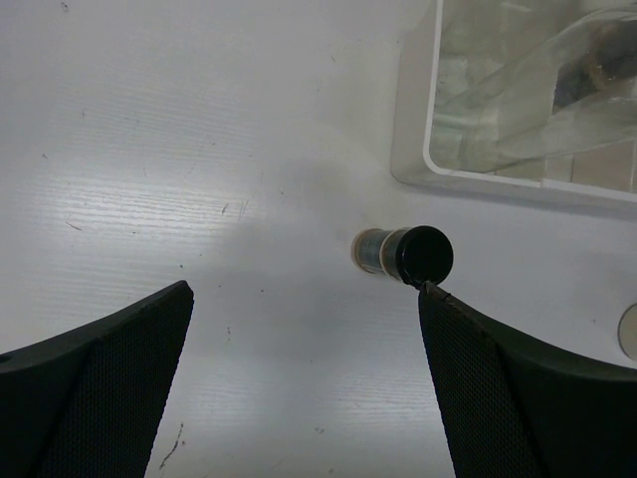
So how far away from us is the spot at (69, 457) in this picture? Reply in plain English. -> The estimated depth of the spot at (69, 457) from the camera is 78 millimeters.
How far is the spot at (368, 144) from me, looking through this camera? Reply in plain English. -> The distance from the camera to the spot at (368, 144) is 351 millimeters.
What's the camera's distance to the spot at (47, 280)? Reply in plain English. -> The spot at (47, 280) appears at a camera distance of 298 millimeters.
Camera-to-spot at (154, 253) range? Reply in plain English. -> The spot at (154, 253) appears at a camera distance of 315 millimeters.
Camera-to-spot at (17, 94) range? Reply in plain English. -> Looking through the camera, the spot at (17, 94) is about 292 millimeters away.
